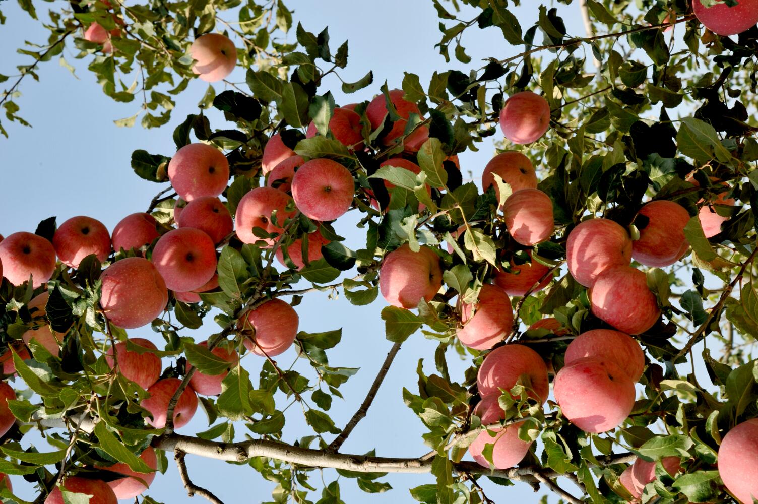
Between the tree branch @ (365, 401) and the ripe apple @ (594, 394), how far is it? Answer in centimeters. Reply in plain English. It comes to 36.0 cm.
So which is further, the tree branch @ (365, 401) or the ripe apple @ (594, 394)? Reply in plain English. The tree branch is more distant.
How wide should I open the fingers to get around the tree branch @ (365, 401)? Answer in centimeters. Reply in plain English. Maybe 1.1 cm.
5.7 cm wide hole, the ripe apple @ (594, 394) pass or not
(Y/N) N
